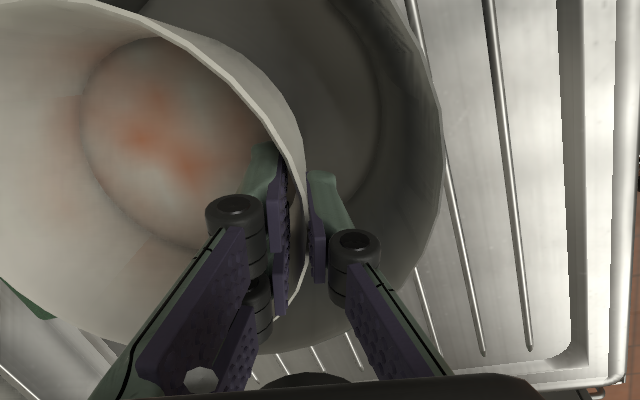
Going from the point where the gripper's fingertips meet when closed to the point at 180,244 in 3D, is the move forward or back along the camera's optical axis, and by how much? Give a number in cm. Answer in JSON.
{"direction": "forward", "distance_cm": 6.9}

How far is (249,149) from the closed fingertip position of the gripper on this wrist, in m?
0.052

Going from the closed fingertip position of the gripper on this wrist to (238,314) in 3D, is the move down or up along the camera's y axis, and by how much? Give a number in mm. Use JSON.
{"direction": "down", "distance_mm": 26}

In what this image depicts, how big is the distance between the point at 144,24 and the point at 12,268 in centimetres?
12.7

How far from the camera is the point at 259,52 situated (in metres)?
0.214

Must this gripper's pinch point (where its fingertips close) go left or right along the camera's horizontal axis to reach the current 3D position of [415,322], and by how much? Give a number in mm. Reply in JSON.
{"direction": "right", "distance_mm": 31}

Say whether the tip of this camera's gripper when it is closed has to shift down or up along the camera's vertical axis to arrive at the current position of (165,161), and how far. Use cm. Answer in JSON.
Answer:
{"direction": "up", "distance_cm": 2.4}

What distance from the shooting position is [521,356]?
1.199ft

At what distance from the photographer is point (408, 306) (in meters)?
0.349

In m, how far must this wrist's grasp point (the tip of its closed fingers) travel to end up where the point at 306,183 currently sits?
0.011

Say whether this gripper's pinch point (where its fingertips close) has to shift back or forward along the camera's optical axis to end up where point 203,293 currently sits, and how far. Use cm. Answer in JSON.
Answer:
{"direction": "back", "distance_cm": 6.8}

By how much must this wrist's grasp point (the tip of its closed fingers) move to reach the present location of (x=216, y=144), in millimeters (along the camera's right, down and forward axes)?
(-41, -31, 36)

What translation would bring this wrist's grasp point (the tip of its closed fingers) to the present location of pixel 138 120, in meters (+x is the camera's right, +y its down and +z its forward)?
(-0.078, -0.042, 0.035)

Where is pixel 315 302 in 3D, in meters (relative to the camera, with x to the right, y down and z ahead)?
(-0.003, 0.062, 0.210)

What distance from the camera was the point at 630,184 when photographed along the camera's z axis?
257 millimetres

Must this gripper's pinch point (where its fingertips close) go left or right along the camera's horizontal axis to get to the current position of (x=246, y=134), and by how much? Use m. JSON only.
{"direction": "left", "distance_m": 0.026}

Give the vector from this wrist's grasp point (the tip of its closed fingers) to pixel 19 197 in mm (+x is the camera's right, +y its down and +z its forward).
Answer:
(-123, -5, 21)

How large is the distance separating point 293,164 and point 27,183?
133 millimetres

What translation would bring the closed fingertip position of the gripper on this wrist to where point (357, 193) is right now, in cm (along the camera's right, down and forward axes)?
(3.6, -0.9, 11.6)

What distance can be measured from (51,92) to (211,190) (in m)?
0.078
